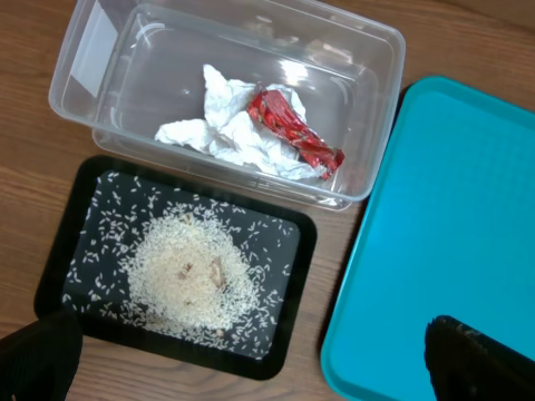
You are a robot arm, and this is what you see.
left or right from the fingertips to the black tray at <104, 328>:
left
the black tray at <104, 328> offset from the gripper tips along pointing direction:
23.2 cm
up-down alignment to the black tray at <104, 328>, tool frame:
23.6 cm down
